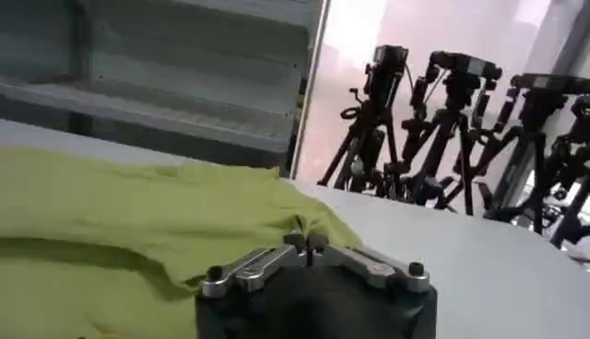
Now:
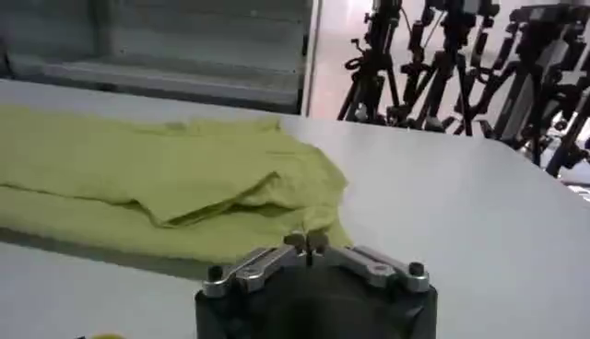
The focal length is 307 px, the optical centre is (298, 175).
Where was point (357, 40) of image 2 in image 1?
[356, 91]
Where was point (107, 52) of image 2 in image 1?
[83, 76]
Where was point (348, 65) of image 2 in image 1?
[344, 115]
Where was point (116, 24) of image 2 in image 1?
[100, 48]
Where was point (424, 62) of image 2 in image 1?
[426, 119]
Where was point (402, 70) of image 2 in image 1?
[403, 125]
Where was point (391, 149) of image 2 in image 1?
[410, 240]
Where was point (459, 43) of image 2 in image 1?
[462, 103]
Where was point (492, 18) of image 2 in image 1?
[495, 82]
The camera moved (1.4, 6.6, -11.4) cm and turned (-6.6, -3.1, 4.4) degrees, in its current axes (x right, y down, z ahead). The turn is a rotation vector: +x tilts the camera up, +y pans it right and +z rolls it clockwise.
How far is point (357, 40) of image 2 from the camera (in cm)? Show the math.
Match in image 1: (356, 91)
Lens distortion: small
With the camera's turn undone = (356, 91) rotated by (6.6, 3.1, -4.4) degrees = (368, 45)
Disparity in x = 368 - 357 = 11 px
Pixels from centre = 368 - 298 = 70 px
Depth = (focal length * move right - pixels from centre * move ahead) / disparity = (307 * 1.4 - 70 * (-11.4)) / 11 = (429.8 - (-798)) / 11 = 1227.8 / 11 = 111.6 cm
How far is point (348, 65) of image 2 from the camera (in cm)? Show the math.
Match in image 1: (344, 115)
Lens distortion: small
With the camera's turn undone = (344, 115) rotated by (6.6, 3.1, -4.4) degrees = (356, 72)
Disparity in x = 356 - 348 = 8 px, too small to triangulate
Estimated depth: about 126.0 cm
